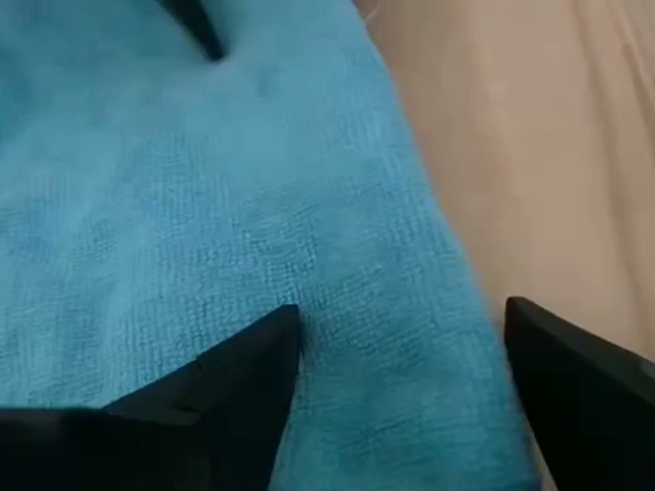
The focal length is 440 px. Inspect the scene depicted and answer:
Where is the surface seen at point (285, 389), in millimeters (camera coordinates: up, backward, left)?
(-30, -92, 8)

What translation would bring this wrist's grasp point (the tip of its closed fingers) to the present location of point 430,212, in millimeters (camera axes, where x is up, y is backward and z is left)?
(29, -2, -7)

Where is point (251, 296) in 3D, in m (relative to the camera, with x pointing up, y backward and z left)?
(-0.013, -0.117, 0.019)

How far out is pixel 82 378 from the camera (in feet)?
0.40

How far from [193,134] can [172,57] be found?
32 mm

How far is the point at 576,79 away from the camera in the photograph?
0.416 ft

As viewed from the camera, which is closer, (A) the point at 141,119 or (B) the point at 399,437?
(B) the point at 399,437

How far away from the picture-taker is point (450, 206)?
12.1cm

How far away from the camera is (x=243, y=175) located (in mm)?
131

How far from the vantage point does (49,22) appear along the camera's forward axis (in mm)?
159

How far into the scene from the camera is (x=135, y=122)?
0.493 ft

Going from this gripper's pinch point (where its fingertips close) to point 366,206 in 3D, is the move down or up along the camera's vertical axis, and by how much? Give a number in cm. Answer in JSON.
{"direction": "up", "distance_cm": 3.1}

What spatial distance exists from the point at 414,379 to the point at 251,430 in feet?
0.14

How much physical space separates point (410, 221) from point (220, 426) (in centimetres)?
6.7

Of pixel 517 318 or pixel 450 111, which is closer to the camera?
pixel 517 318

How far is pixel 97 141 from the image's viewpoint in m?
0.15

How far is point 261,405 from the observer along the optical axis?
7.8cm

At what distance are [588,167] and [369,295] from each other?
0.07m

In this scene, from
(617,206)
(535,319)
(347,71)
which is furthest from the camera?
(347,71)

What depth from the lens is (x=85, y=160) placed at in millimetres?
150

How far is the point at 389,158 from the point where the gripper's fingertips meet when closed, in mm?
45

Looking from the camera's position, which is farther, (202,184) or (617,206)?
(202,184)

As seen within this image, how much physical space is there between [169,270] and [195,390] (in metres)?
0.07

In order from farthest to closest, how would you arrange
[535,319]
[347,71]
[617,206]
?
[347,71] → [617,206] → [535,319]

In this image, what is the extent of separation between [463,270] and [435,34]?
87 millimetres

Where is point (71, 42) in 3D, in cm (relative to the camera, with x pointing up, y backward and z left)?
(7.0, -15.9, 8.7)

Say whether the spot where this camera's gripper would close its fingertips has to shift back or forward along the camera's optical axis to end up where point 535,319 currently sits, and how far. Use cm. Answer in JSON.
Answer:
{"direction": "back", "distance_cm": 2.0}
